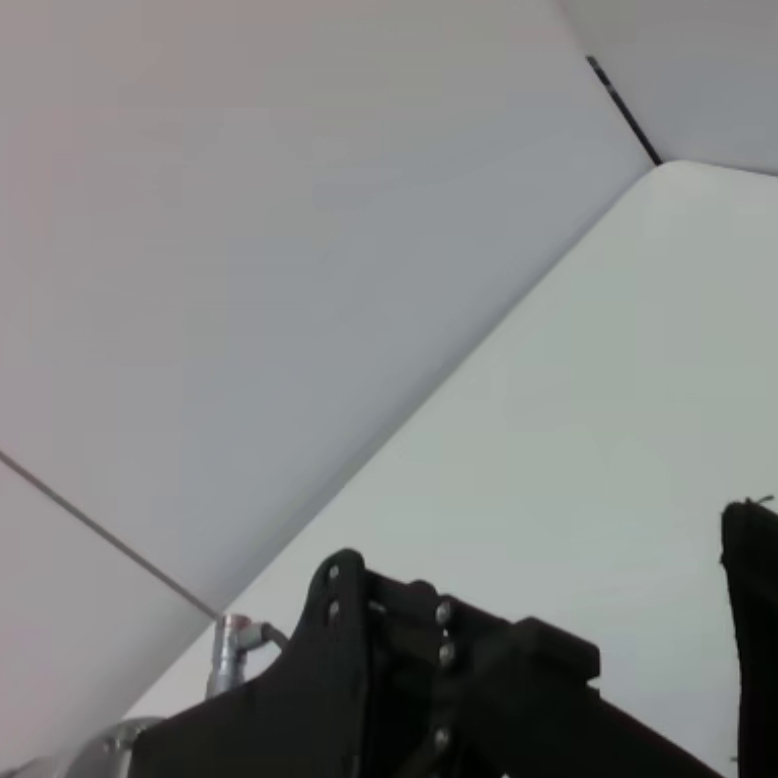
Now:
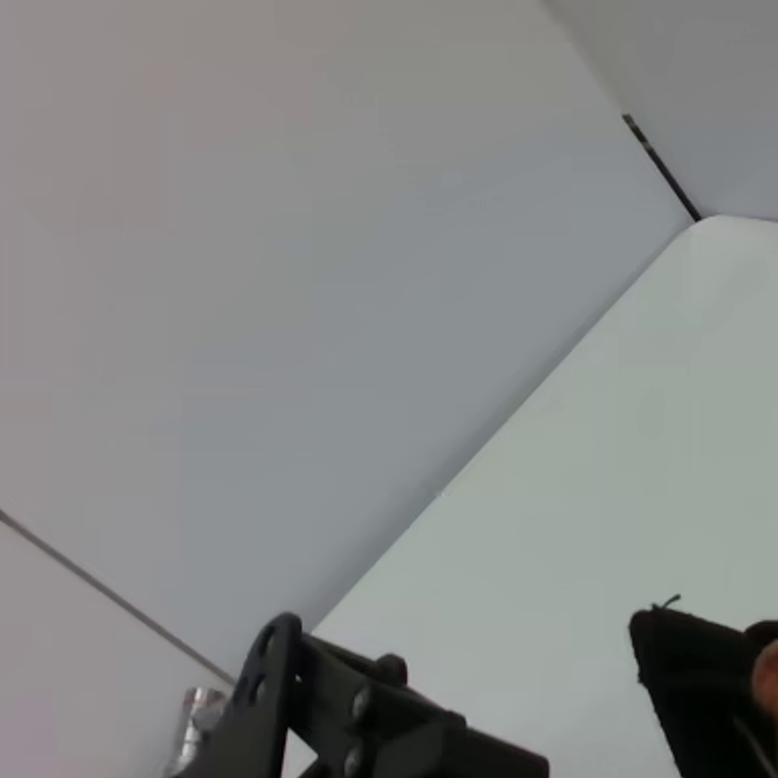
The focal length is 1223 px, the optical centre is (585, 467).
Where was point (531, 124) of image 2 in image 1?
[498, 66]
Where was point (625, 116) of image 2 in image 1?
[589, 58]
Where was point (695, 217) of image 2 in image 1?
[657, 161]
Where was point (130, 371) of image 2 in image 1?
[102, 302]
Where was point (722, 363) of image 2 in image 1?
[680, 306]
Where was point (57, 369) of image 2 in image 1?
[30, 299]
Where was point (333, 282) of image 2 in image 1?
[302, 218]
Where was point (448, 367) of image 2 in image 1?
[414, 305]
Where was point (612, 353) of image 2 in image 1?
[575, 294]
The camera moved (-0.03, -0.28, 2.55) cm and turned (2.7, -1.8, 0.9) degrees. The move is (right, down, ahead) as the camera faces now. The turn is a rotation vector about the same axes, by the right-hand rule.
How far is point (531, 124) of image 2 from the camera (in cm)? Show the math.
In image 1: (498, 66)
Lens distortion: small
With the camera's turn undone = (498, 66) rotated by (-2.7, 1.8, -0.9) degrees = (532, 131)
Parallax in y = 131 - 124 = 7 px, too small to triangulate
Depth ≈ 72.4 cm
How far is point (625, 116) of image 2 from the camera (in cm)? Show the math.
In image 1: (589, 58)
Lens distortion: small
With the camera's turn undone = (589, 58) rotated by (-2.7, 1.8, -0.9) degrees = (621, 121)
Parallax in y = 121 - 116 = 5 px, too small to triangulate
Depth ≈ 75.5 cm
